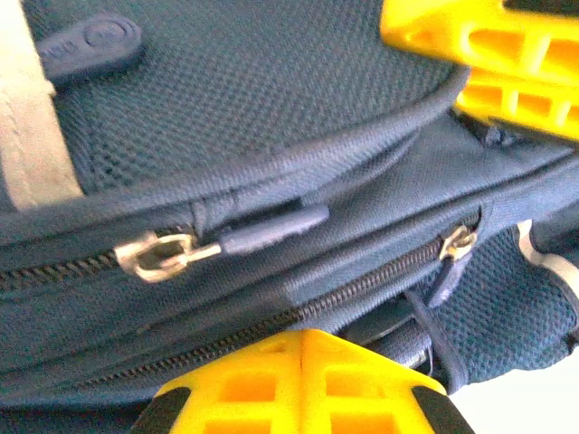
Question: closer to camera: the surface at (512, 220) or the surface at (380, 194)?
Answer: the surface at (380, 194)

Question: Estimate how far from the lens the surface at (524, 23) is.
Answer: 6.4 cm

Question: Is it more than 4 cm from the camera to the surface at (298, 380)? Write 1 for yes and 0 for no.
Answer: 1

Question: how far away is the surface at (256, 379) from the camera in this shot
Answer: 7.1 cm

Question: Distance from the surface at (298, 380) to the surface at (512, 220)?
Answer: 10.3 cm

